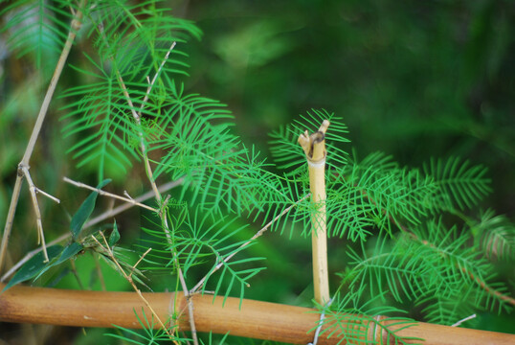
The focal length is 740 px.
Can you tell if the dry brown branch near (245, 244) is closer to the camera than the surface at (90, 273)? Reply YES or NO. YES
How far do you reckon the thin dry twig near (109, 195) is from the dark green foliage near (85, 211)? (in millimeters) Straight line: 59 mm.
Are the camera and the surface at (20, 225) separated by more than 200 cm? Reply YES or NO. NO
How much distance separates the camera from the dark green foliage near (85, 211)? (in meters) Roughly 0.779 m from the viewpoint.
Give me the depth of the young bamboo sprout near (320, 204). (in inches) Depth: 28.8 in.
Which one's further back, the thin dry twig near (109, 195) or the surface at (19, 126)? the surface at (19, 126)
